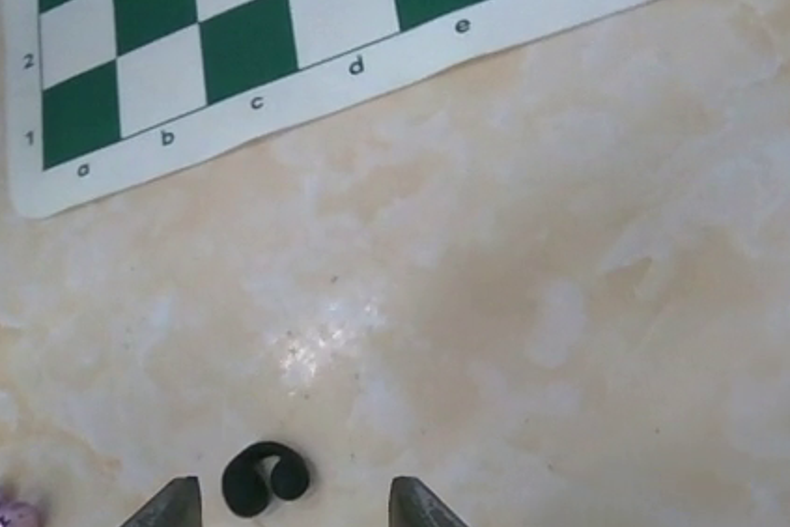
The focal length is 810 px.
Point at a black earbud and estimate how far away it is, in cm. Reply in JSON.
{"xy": [243, 471], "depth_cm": 25.1}
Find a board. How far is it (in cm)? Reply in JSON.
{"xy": [198, 36], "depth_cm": 30.3}
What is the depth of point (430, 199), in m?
0.254
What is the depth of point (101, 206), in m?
0.305
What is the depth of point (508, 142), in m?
0.248
